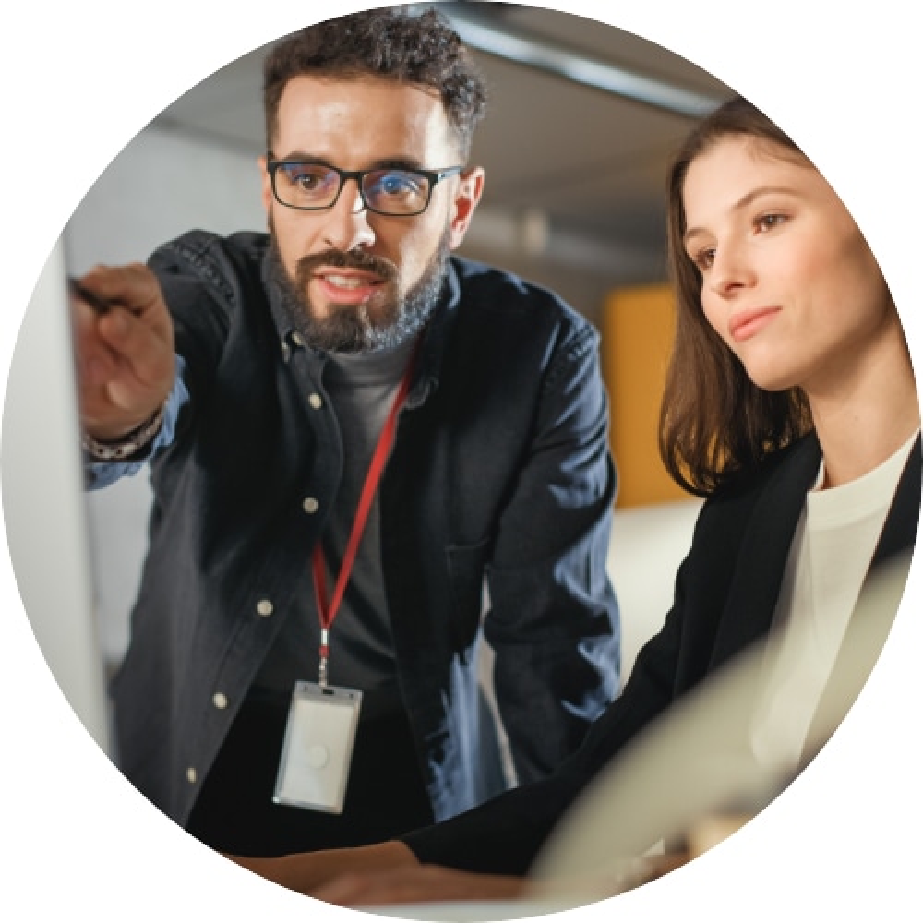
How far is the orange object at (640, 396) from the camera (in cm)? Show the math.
Endpoints: (636, 286), (649, 505)
Actual span ≈ 21.1 cm
Span in the image = sqrt((649 - 636)^2 + (505 - 286)^2) = 219 px
Focal length ≈ 1500 px
Distance from the camera = focal length * actual span / span in the image = 1500 * 21.1 / 219 = 144.5 cm
